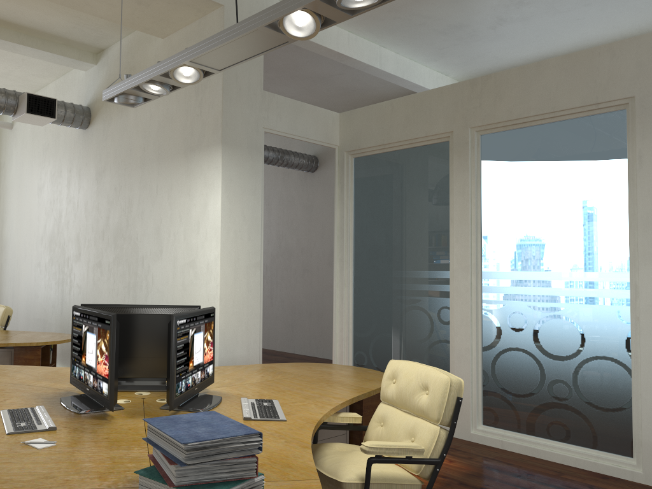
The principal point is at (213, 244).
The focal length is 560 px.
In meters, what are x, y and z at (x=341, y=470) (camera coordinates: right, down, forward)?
(0.66, 1.16, 2.90)

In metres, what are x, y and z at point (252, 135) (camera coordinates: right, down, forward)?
(0.40, -1.10, 5.72)

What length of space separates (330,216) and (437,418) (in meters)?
7.60

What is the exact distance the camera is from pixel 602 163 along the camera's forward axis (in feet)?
15.1

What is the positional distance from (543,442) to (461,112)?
306 cm

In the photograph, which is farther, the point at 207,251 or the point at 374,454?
the point at 207,251

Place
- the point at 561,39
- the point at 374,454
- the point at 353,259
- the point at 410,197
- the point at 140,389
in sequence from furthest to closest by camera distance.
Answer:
1. the point at 561,39
2. the point at 353,259
3. the point at 410,197
4. the point at 140,389
5. the point at 374,454

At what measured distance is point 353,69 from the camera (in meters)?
7.99

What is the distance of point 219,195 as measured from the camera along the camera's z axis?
5448mm

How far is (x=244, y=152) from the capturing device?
5.65 metres

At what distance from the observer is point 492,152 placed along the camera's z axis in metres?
5.28

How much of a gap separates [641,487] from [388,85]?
6.20m

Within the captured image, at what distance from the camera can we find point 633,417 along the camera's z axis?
171 inches

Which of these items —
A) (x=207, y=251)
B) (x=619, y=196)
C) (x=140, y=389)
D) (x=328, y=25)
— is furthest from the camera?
(x=207, y=251)

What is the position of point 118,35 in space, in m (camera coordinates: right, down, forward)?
(-1.17, -2.59, 7.02)

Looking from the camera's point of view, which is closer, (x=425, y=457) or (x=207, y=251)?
(x=425, y=457)

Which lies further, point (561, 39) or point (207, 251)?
point (561, 39)

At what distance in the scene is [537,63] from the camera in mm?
4935

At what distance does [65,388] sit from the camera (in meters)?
3.70

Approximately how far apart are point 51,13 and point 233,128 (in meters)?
2.68

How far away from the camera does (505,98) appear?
513 cm

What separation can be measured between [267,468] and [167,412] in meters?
0.99

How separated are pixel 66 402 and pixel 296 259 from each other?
808cm
